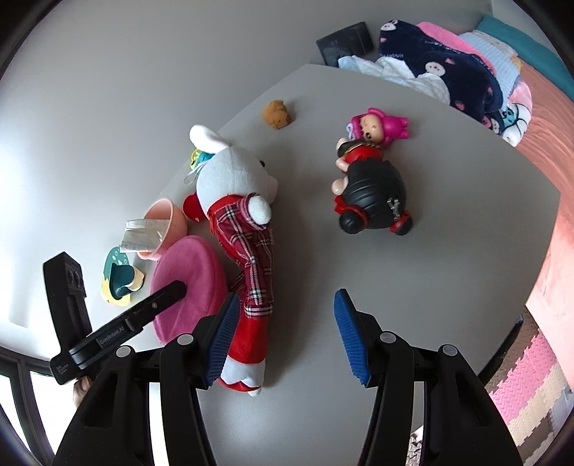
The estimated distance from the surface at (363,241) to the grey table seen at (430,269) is 6.6 centimeters.
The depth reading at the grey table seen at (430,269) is 15.5 centimeters.
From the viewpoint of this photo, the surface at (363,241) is 18.9 centimeters away.
